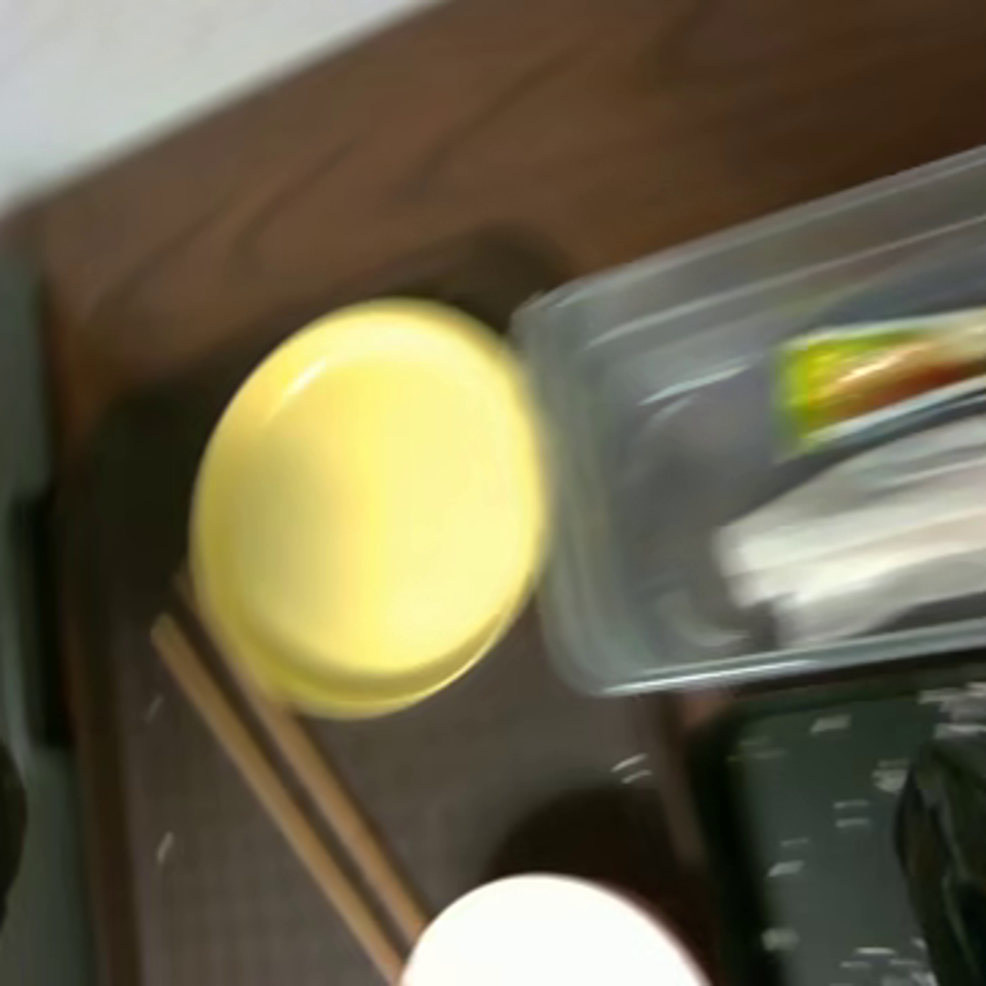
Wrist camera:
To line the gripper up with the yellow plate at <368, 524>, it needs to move 41 millimeters left.
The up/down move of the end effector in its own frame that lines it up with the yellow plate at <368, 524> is 120 millimeters down.
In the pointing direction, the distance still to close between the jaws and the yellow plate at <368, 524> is 306 millimeters.
